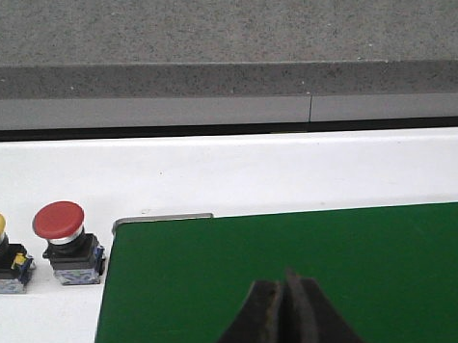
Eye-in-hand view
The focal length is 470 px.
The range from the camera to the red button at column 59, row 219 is 14.6 inches.
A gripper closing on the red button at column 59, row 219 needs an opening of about 1.4 inches.
